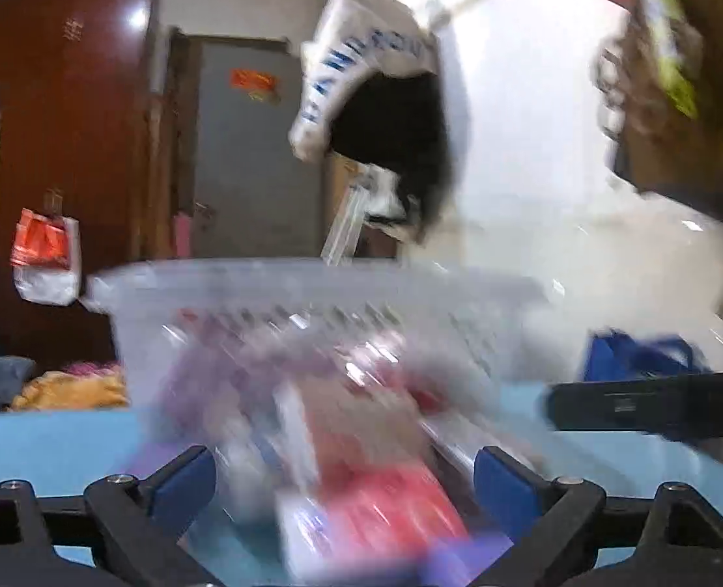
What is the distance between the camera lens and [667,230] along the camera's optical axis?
734mm

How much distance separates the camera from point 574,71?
940 mm

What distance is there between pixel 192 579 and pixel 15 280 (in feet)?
8.64

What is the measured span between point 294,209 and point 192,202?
0.61 meters

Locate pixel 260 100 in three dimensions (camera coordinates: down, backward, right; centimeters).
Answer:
(-116.6, -270.7, -58.6)

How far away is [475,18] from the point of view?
1.29 metres

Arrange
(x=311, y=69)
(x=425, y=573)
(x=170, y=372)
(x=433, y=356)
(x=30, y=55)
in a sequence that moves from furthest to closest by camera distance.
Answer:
(x=30, y=55), (x=311, y=69), (x=433, y=356), (x=170, y=372), (x=425, y=573)

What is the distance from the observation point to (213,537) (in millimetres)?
216

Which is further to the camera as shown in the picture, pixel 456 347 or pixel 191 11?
pixel 191 11

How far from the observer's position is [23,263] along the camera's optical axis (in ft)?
6.58

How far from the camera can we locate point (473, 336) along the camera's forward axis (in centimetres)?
29.5

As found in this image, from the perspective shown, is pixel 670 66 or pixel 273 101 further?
pixel 273 101

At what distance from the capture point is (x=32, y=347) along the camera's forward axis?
209.2cm

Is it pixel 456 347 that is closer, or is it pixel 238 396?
pixel 238 396

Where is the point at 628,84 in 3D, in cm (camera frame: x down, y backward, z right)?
(-30.1, -56.3, 37.3)

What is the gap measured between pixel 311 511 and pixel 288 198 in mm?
2775

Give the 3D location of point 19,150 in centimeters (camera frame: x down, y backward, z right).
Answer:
(-79.3, -197.2, -173.4)

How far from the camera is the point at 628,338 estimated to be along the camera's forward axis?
0.81 metres

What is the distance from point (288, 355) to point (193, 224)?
8.562 feet

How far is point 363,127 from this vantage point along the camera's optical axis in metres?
1.39

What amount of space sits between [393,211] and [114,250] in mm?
1502

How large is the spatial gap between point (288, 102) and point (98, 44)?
1.19m

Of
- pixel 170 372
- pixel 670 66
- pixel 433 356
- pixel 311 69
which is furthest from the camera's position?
pixel 311 69
